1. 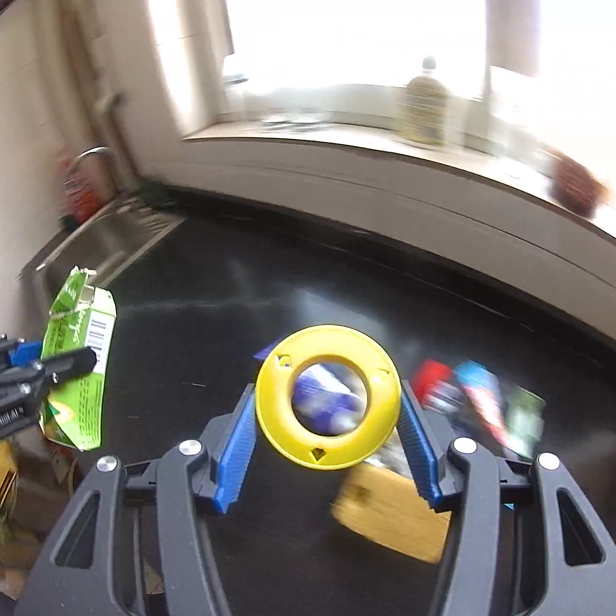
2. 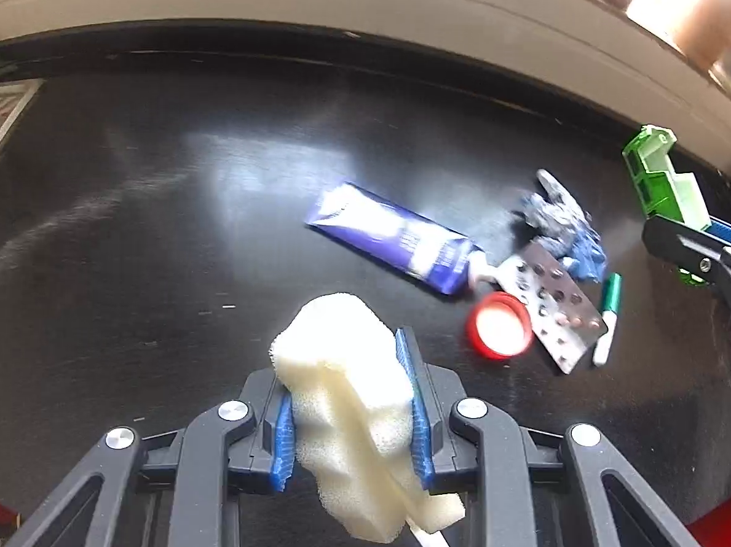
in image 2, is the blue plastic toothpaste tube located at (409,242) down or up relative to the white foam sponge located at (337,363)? Up.
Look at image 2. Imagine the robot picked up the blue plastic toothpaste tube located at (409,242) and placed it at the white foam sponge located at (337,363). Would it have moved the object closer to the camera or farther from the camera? Closer.
